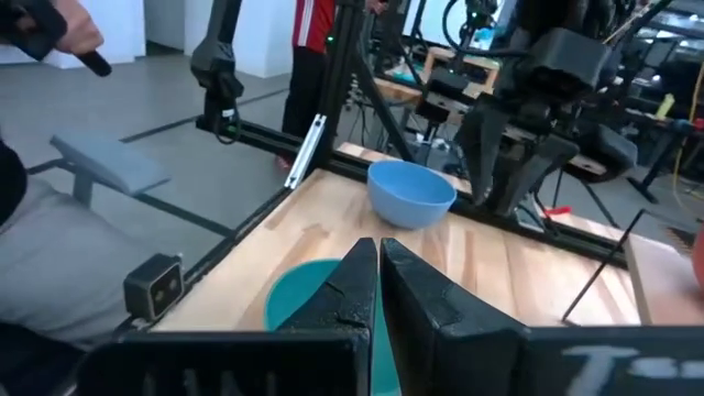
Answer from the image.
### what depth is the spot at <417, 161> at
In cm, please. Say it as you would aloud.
Sixty-nine centimetres

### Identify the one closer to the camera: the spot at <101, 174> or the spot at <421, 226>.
The spot at <421, 226>

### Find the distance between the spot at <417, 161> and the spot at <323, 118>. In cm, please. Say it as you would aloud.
Twenty centimetres

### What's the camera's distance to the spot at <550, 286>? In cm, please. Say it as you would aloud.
Fifty-four centimetres

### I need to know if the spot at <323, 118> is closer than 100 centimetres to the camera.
Yes

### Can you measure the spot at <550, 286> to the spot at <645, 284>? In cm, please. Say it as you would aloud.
Twenty-three centimetres

